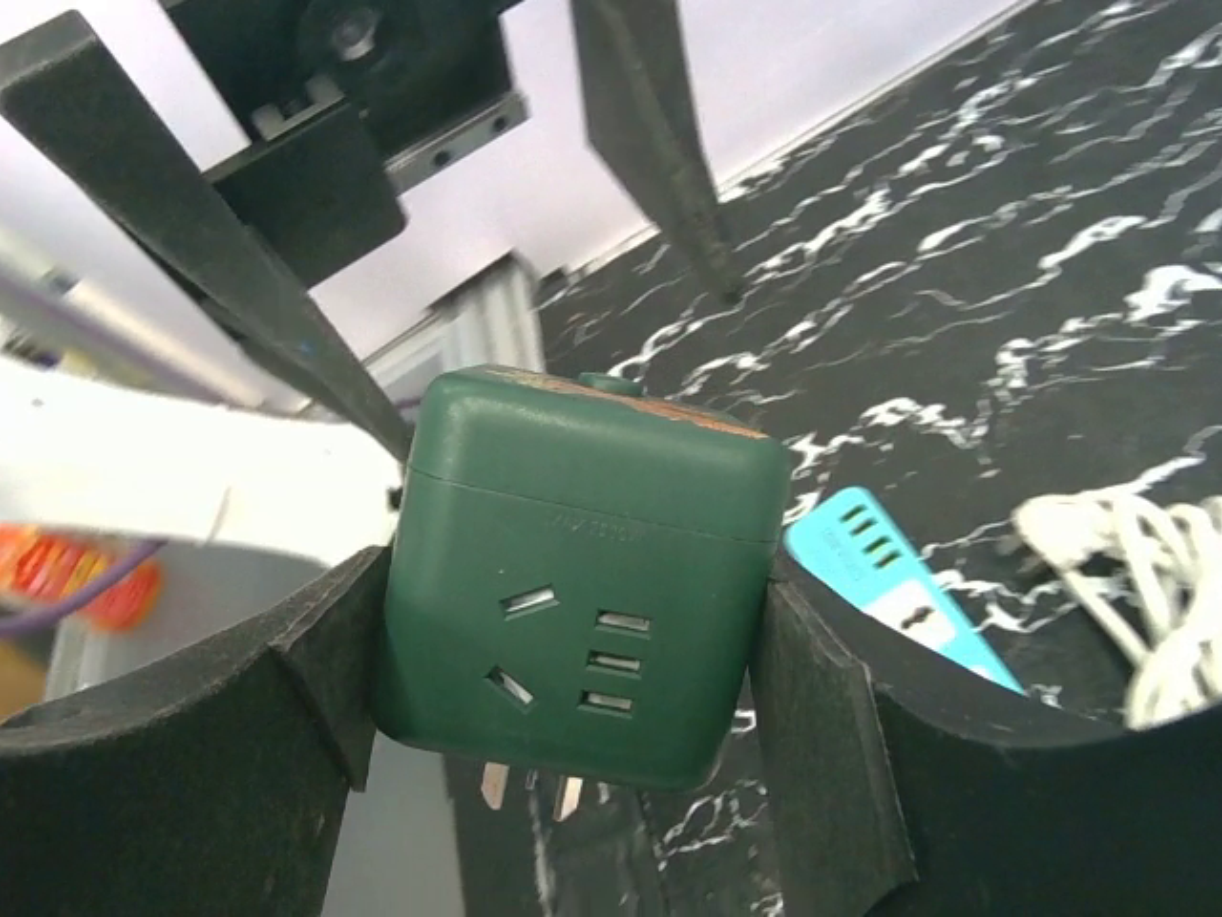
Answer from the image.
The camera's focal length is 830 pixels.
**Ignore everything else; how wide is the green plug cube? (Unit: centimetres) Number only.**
5.5

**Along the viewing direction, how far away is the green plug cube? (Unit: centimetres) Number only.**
12.0

